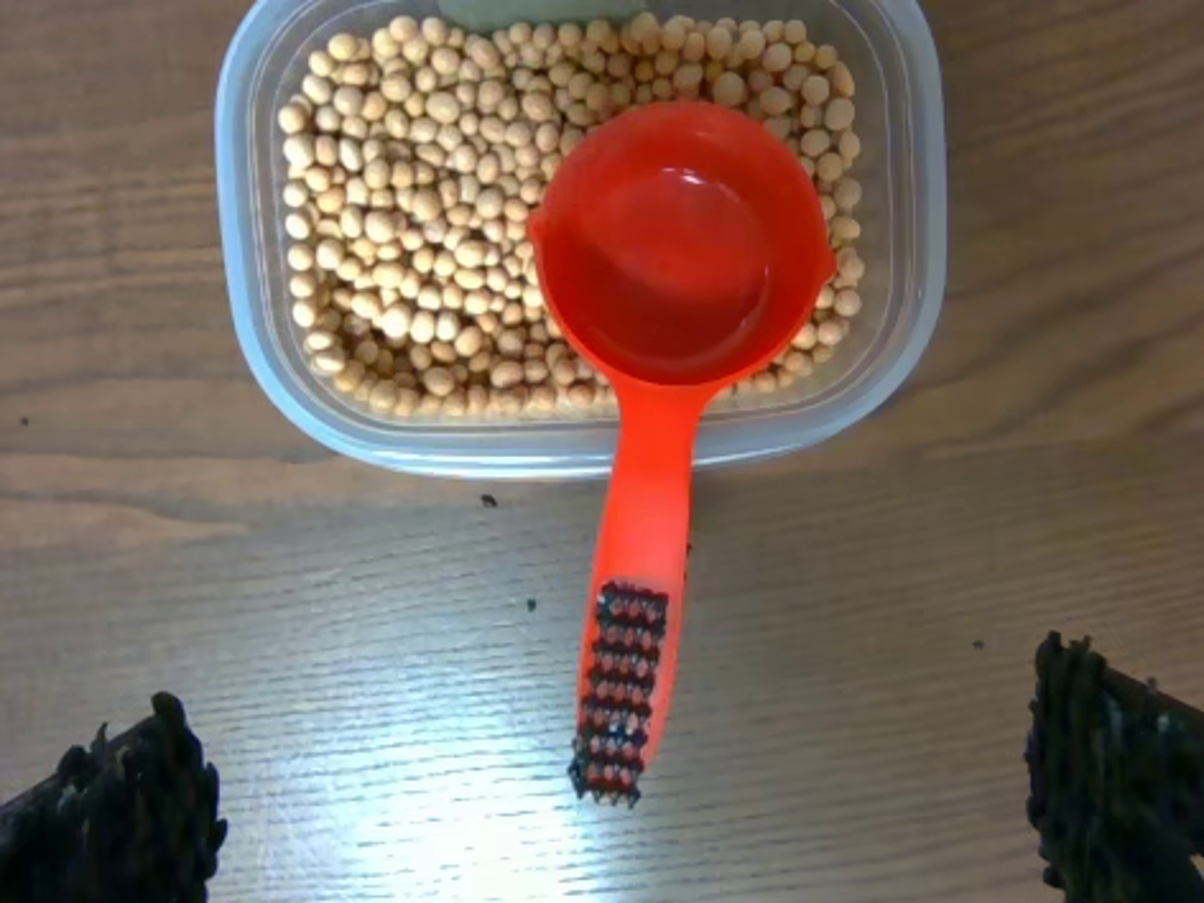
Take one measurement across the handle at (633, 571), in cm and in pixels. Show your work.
Physical span ~ 2.1 cm
Edge pixels: (592, 566), (683, 578)
Span in the image = sqrt((683 - 592)**2 + (578 - 566)**2) = 92 px
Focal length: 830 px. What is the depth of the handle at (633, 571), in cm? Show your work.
Depth = focal length * physical span / span in the image = 830 * 2.1 / 92 = 18.9 cm
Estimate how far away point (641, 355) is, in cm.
18.9
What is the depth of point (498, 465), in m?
0.194
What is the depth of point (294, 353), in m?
0.189
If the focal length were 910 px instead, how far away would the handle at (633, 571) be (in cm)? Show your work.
Depth = focal length * physical span / span in the image = 910 * 2.1 / 92 = 20.8 cm
